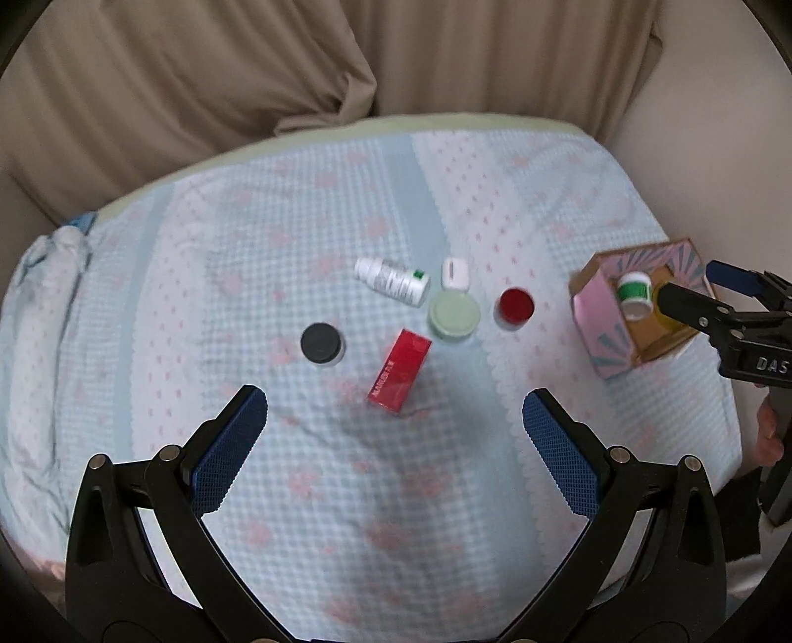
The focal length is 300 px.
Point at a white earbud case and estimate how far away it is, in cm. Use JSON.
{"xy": [456, 272], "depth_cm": 43.6}
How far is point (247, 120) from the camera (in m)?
0.60
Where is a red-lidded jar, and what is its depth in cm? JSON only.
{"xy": [515, 305], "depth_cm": 39.0}
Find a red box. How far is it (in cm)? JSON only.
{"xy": [400, 370], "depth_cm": 35.5}
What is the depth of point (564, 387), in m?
0.36
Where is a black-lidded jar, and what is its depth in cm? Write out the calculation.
Pixel: (322, 343)
Edges: (321, 322), (321, 364)
Size in the image = 364 − 322 = 42 px
Real size ≈ 5.2 cm
Depth = focal length × real size / size in the image = 300 × 5.2 / 42 = 37.1 cm
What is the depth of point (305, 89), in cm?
54.3
